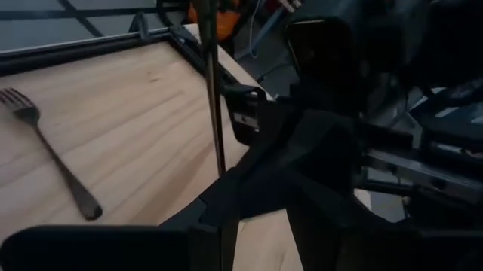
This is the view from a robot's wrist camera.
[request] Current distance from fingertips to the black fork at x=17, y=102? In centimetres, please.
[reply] 35.5
